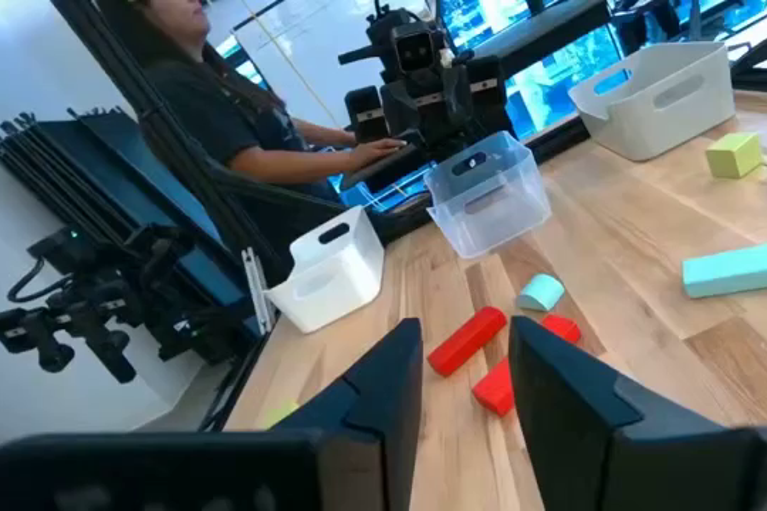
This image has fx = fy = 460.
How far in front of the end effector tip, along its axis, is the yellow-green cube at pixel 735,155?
The yellow-green cube at pixel 735,155: 31.9 centimetres.

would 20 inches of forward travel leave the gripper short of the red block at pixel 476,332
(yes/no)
No

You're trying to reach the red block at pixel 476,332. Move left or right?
Right, that's it.

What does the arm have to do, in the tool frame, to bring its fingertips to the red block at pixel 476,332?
It's 3.2 centimetres to the right, 14.5 centimetres down and 25.4 centimetres forward in the gripper's frame.

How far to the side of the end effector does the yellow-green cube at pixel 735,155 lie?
26.5 centimetres to the right, approximately.

